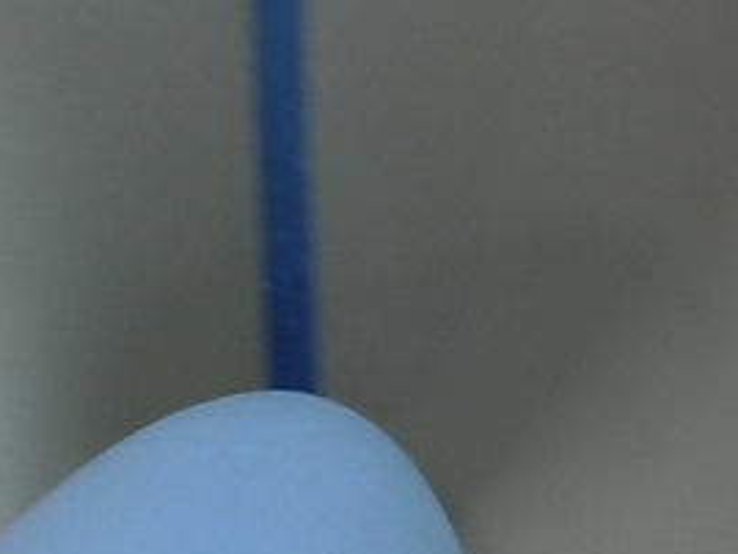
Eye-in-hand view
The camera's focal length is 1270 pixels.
Input: In the actual world, the surface at (452, 152) is how far from the surface at (392, 536)?
Output: 9.1 cm
Input: Find the distance between the surface at (141, 161) and the camera.
Output: 22.8 cm
Input: depth from camera for the surface at (163, 475)
Output: 14.8 cm
Input: i need the depth for the surface at (499, 17)
Output: 22.5 cm
Input: Say the depth of the surface at (194, 326).
Output: 23.1 cm
